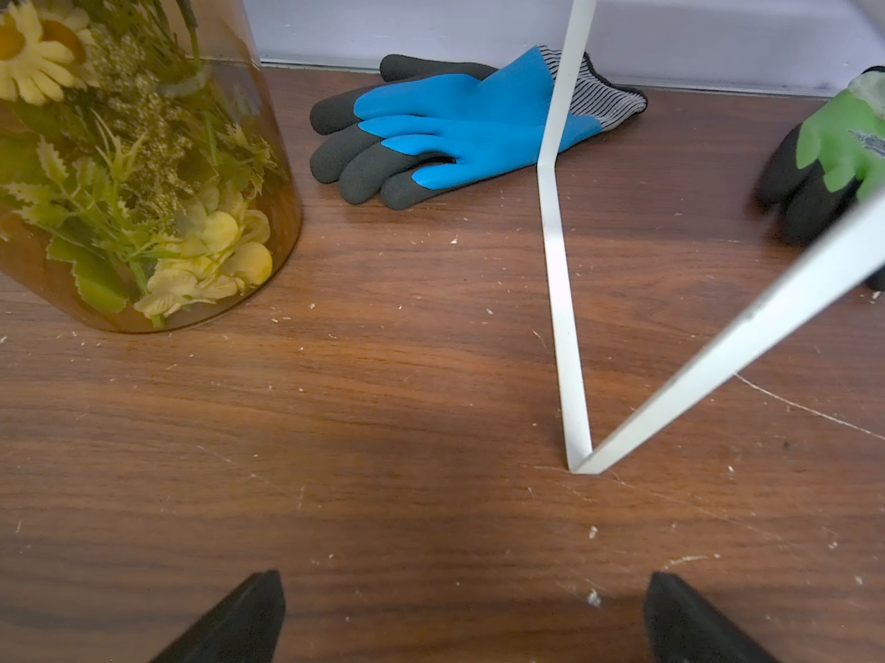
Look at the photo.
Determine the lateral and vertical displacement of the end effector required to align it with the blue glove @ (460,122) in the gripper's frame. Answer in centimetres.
right 0.4, then up 10.8
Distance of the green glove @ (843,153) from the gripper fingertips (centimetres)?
34.1
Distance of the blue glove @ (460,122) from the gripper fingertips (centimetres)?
25.2
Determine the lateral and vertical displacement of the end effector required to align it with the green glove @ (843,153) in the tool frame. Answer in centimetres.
right 25.0, then up 9.2
